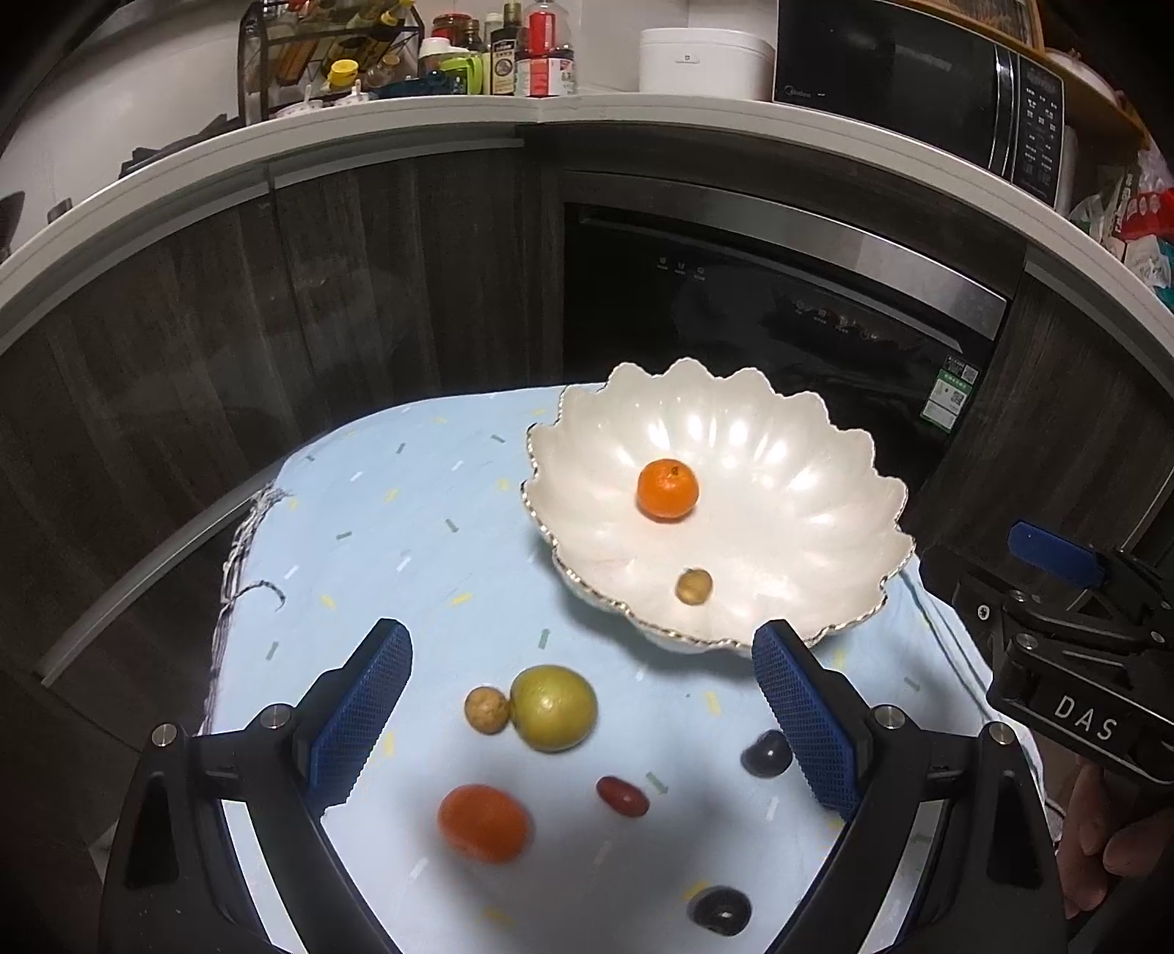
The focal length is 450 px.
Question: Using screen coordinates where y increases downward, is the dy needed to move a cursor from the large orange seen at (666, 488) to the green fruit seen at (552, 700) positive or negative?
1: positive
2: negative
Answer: 1

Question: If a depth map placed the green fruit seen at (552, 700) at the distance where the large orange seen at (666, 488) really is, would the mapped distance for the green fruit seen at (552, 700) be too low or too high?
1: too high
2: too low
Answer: 1

